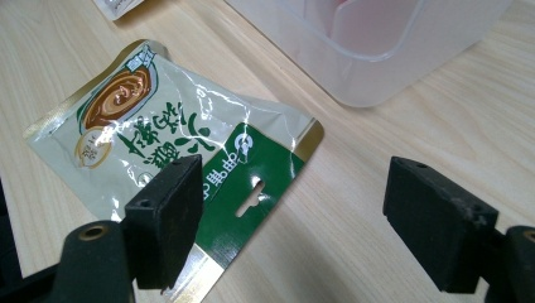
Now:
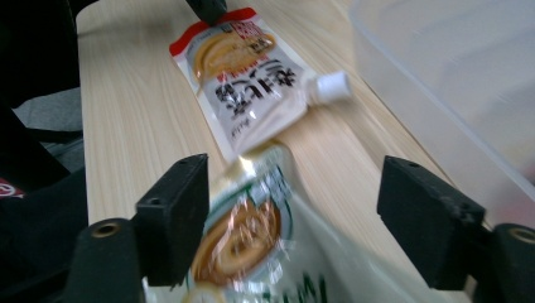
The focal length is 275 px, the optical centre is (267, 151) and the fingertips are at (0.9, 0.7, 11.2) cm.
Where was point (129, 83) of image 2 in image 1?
[21, 26]
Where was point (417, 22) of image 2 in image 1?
out of view
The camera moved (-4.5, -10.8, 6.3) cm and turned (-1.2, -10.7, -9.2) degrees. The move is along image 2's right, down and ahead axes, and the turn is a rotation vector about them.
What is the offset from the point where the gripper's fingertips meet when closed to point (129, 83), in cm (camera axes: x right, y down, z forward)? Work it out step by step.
Same point in image 1: (21, 26)
Lens distortion: small
Without the rotation = (21, 26) rotated by (1.2, 10.7, 9.2) degrees = (119, 5)
Parallax in y = 5 - 83 = -78 px
Pixels from centre = 5 - 151 = -146 px
Depth = (focal length * move down - pixels from centre * move ahead) / parallax = (275 * (-10.8) - (-146) * 6.3) / (-78) = (-2970 - (-919.8)) / (-78) = -2050.2 / (-78) = 26.3 cm
Right of the camera = (x - centre x) * depth / focal length = (129 - 267) * 26.3 / 275 = -13.2 cm
Down from the camera = (y - centre y) * depth / focal length = (83 - 151) * 26.3 / 275 = -6.5 cm
From the fingertips = (right, down, depth) - fingertips = (-13.2, -6.5, 26.3) - (0.9, 0.7, 11.2) = (-14.1, -7.2, 15.1) cm
Would closing now pinch that exact spot? no
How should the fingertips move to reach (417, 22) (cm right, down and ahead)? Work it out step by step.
Same point in image 1: out of view, so can't triangulate
Depth ≈ 16.4 cm
Right of the camera = (x - centre x) * depth / focal length = (417 - 267) * 16.4 / 275 = 8.9 cm
Down from the camera = (y - centre y) * depth / focal length = (22 - 151) * 16.4 / 275 = -7.7 cm
From the fingertips = (right, down, depth) - fingertips = (8.9, -7.7, 16.4) - (0.9, 0.7, 11.2) = (8.0, -8.4, 5.2) cm
Would closing now pinch that exact spot? no
